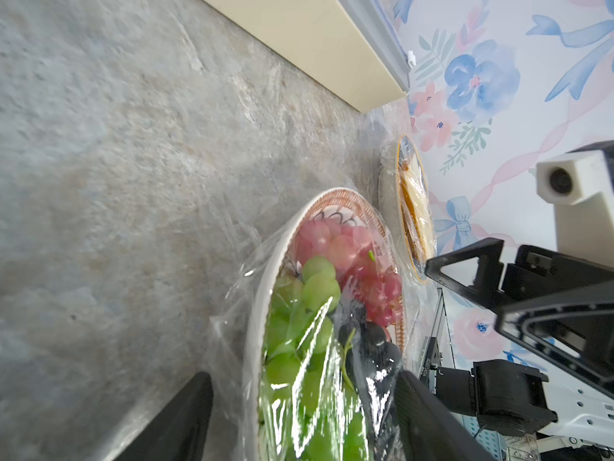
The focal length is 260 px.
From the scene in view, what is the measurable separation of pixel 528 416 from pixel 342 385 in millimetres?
390

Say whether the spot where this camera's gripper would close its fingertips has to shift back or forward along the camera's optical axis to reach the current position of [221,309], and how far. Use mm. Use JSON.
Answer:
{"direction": "forward", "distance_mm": 32}

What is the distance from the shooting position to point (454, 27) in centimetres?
58.2

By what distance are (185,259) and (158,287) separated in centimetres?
1.6

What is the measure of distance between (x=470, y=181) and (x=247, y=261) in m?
0.656

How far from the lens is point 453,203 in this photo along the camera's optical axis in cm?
65.1

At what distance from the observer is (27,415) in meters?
0.071

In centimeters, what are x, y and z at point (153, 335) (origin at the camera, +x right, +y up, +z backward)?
(-6.0, -3.9, -10.0)

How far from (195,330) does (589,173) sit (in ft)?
0.863

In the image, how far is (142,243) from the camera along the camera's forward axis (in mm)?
102

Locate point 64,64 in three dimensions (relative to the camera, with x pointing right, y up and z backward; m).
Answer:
(-0.083, 0.053, -0.089)

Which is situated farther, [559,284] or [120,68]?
[559,284]

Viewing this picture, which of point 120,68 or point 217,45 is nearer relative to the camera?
point 120,68

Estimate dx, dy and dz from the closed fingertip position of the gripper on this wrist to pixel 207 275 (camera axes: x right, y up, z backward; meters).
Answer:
(-0.047, 0.032, -0.028)

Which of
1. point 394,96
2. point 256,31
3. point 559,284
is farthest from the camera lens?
point 394,96

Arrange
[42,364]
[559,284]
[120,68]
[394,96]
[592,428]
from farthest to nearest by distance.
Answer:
[592,428] → [394,96] → [559,284] → [120,68] → [42,364]

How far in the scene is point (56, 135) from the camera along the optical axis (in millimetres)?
84

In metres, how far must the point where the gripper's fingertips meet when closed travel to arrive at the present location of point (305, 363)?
0.019

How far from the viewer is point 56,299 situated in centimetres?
7.9

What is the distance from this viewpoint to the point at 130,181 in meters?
0.101

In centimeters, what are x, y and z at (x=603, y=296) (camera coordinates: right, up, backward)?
(17.1, -3.6, -14.9)

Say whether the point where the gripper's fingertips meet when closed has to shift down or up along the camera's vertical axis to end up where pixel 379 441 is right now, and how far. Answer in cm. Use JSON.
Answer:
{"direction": "down", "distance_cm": 5.8}

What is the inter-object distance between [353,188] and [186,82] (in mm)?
190

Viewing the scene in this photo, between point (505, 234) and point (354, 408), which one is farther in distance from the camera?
point (505, 234)

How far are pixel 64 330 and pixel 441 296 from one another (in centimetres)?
75.4

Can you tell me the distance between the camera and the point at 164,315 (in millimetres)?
105

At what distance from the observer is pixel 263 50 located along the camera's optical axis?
18.1 centimetres
